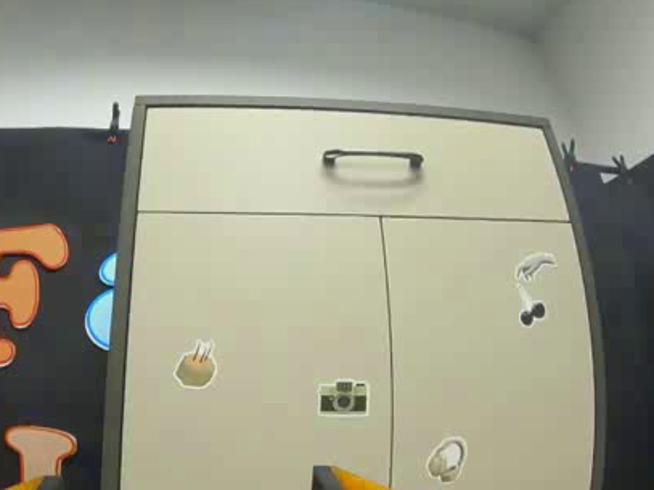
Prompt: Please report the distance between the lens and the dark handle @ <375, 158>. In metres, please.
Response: 0.595 metres

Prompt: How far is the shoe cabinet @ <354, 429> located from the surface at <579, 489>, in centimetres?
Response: 27.8 centimetres

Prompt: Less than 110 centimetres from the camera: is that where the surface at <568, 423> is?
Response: yep

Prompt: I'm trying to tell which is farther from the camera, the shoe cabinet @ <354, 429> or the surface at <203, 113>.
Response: the surface at <203, 113>

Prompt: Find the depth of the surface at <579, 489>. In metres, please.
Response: 0.452 metres

